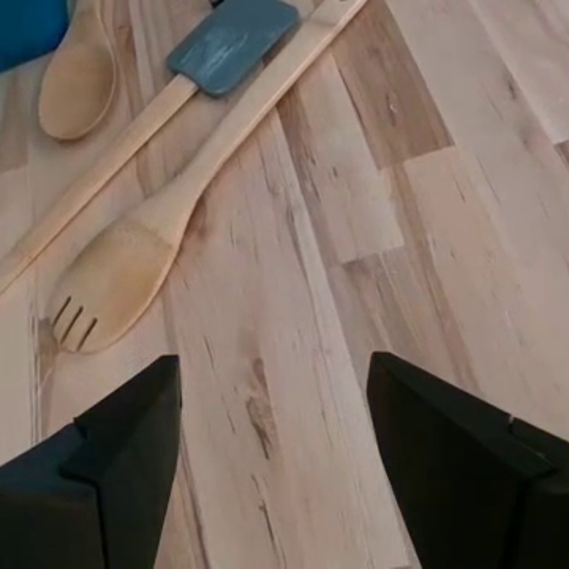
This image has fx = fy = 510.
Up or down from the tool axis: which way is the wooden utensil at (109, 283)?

Down

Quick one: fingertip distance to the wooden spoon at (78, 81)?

About 13.7 inches

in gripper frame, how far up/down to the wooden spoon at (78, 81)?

Up 2.5 inches

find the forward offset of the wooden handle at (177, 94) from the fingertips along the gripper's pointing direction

About 10.8 inches

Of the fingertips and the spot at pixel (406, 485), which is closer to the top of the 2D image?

The fingertips

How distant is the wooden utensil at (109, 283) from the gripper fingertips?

About 8.3 inches

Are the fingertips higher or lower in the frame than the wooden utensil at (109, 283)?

Lower

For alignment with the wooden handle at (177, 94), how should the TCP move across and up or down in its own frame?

Left 2.0 inches; up 2.1 inches

